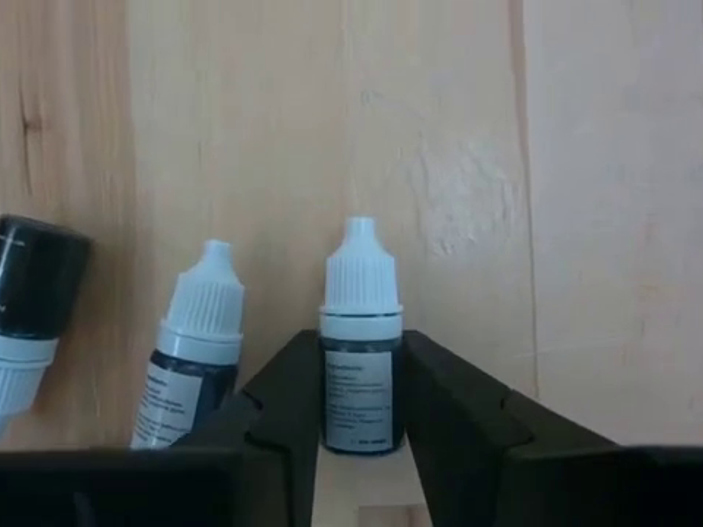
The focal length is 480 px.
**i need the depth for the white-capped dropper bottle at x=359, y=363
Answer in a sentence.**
The camera is separated from the white-capped dropper bottle at x=359, y=363 by 4 in.

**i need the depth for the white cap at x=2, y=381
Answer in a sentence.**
The camera is separated from the white cap at x=2, y=381 by 4 in.

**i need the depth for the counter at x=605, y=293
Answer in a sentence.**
The camera is separated from the counter at x=605, y=293 by 5 in.

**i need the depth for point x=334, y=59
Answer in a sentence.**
The camera is separated from point x=334, y=59 by 5 in.

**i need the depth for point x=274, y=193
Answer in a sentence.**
The camera is separated from point x=274, y=193 by 4 in.

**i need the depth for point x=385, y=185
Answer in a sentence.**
The camera is separated from point x=385, y=185 by 5 in.

